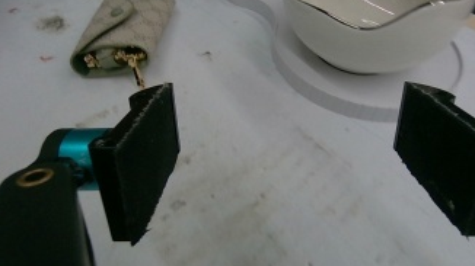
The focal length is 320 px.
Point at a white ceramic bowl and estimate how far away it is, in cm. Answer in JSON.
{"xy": [381, 0], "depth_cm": 27.1}
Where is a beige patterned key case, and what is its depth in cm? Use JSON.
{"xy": [130, 19], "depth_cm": 25.8}
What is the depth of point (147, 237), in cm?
17.1
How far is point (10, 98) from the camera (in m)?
0.24
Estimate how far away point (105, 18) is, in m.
0.26
